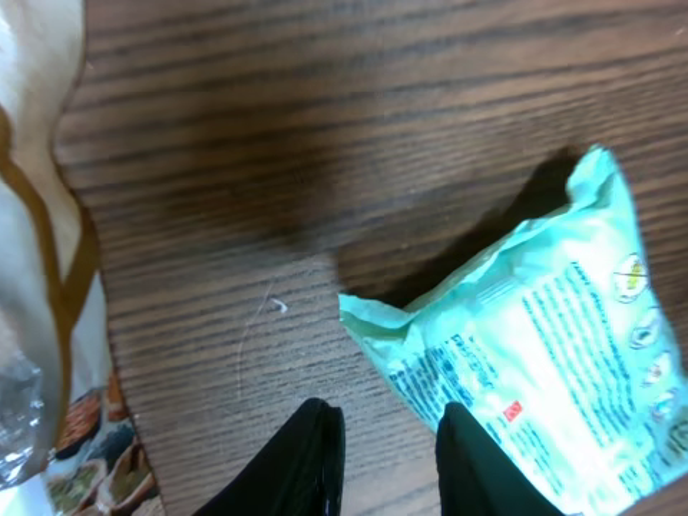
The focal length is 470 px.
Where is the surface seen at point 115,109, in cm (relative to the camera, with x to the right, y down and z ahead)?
(-5.0, -3.3, 10.7)

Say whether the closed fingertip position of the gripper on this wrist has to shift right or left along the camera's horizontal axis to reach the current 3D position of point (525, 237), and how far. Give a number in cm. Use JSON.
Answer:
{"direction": "right", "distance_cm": 3.5}

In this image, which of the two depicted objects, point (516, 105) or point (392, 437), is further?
point (392, 437)

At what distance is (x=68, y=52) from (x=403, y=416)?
12.9 cm

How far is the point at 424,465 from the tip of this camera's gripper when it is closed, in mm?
74

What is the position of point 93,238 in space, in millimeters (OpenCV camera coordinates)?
(-59, -5, 116)

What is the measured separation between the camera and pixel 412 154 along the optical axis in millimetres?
116

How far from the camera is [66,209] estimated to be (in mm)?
110

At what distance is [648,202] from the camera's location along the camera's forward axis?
5.02 inches

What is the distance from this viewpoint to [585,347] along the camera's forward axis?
112 mm

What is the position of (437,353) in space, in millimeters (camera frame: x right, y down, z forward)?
(23, 23, 113)

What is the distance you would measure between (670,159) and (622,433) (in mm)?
80

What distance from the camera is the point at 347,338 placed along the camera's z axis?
5.30 inches

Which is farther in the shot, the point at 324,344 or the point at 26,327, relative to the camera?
the point at 324,344

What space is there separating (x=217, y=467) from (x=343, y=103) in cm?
11.5

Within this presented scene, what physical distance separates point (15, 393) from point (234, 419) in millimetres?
55

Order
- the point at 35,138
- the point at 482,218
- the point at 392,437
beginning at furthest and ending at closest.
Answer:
the point at 392,437 → the point at 482,218 → the point at 35,138

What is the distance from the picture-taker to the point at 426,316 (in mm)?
111

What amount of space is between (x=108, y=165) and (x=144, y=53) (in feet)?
0.087

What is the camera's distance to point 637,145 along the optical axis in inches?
4.75

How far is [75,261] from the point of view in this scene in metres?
0.112

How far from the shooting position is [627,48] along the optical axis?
0.111 metres

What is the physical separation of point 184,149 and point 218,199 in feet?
0.045

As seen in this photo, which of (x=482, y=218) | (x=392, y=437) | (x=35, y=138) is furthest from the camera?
(x=392, y=437)

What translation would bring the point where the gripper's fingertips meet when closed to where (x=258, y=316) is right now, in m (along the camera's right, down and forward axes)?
(-0.031, -0.018, 0.034)

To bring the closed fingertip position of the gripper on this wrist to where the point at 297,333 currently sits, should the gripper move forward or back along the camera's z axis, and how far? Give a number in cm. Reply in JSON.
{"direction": "forward", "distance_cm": 3.8}

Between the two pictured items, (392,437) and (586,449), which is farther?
(392,437)
